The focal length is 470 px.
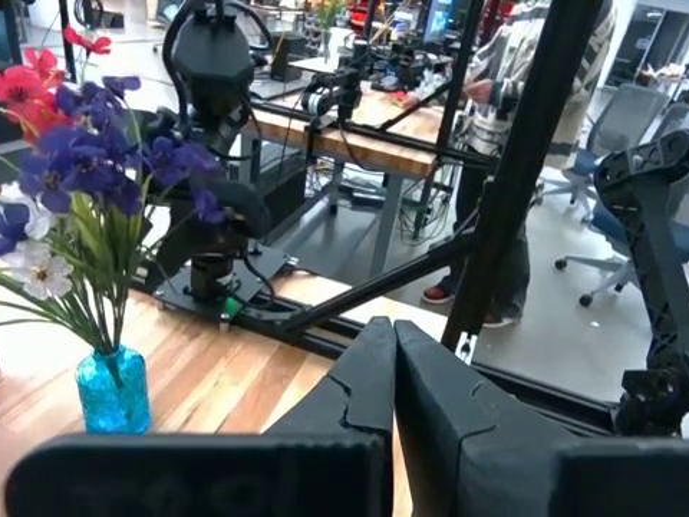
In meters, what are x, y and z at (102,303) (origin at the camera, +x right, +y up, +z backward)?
(-0.215, -0.040, -0.415)

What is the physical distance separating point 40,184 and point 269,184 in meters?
1.633

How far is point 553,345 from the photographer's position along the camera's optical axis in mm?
2212

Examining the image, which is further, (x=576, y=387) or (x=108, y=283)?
(x=576, y=387)

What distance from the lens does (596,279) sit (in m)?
2.883

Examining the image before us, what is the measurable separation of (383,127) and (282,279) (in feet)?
3.335

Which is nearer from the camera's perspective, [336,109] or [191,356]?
[191,356]

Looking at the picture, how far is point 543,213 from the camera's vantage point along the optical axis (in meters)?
3.760

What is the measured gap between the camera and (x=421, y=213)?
274.6 centimetres

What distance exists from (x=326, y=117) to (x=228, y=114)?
1227 mm

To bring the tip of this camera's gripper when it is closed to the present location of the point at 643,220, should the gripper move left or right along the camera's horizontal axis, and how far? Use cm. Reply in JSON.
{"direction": "right", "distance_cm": 36.3}

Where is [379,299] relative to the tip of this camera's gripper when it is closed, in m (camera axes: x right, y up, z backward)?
(0.048, -0.051, -0.695)

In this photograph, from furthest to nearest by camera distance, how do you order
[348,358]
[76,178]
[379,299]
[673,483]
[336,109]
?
[336,109] > [379,299] > [76,178] > [348,358] > [673,483]

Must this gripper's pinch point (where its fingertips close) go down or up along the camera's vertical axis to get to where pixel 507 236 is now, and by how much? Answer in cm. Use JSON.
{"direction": "up", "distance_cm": 4.3}

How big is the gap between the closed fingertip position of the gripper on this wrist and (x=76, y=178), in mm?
311

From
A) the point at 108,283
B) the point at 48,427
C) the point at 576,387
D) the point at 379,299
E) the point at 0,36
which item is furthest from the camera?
the point at 0,36

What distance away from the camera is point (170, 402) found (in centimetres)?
54.6

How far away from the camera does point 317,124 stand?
160.0 centimetres

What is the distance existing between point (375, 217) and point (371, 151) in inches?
53.85

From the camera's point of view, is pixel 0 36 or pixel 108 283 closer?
pixel 108 283

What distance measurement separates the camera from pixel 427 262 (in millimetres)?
530

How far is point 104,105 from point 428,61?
7.621ft

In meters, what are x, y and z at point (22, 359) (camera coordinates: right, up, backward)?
(-0.391, -0.123, -0.566)

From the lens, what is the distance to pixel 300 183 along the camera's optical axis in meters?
2.413

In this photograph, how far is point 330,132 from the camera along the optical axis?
5.294 ft

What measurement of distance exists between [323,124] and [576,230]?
106.56 inches

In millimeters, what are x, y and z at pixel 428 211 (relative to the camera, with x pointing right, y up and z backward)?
(524, 290, -2891)
